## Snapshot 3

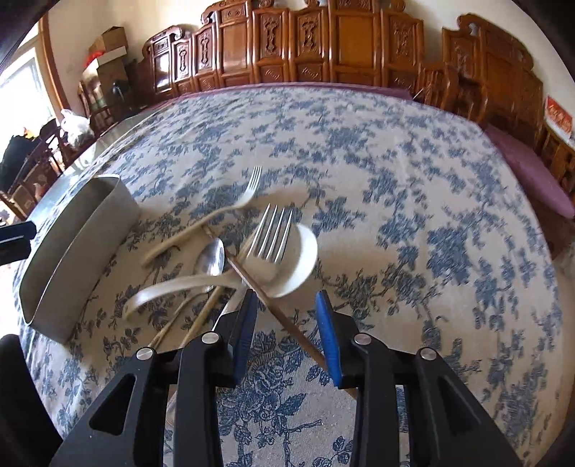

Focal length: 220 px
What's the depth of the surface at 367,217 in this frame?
19.0 centimetres

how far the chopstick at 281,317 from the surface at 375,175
18.1 centimetres

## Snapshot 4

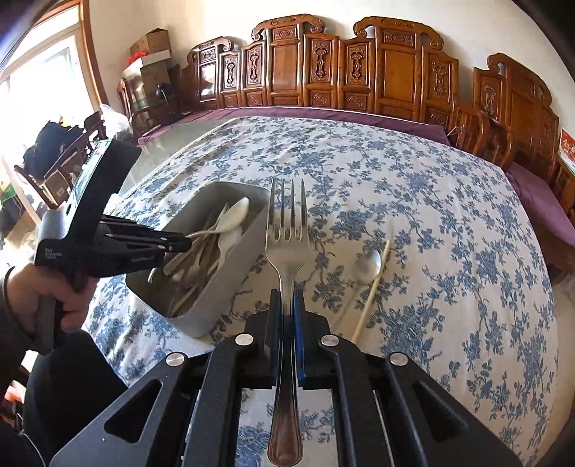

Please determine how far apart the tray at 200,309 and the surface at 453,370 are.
27.4 centimetres

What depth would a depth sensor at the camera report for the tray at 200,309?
19.7 centimetres

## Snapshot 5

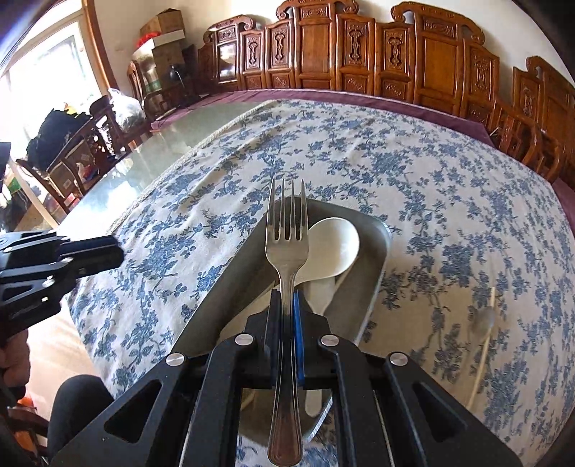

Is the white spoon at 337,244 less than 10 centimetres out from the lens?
nope

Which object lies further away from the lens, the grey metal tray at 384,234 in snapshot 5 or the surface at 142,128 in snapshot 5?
the surface at 142,128 in snapshot 5

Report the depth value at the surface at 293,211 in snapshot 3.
20.3 centimetres

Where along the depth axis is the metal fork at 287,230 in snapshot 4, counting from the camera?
15.2 centimetres

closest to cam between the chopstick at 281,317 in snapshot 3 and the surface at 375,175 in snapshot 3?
the chopstick at 281,317 in snapshot 3

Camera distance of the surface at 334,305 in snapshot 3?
14.5 centimetres

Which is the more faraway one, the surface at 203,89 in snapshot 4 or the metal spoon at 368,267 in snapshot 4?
the surface at 203,89 in snapshot 4

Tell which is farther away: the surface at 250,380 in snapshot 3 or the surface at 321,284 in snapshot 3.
the surface at 321,284 in snapshot 3

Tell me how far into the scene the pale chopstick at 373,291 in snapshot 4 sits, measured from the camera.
23.4 centimetres

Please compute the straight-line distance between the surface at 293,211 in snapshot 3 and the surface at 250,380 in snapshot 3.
14.6 centimetres

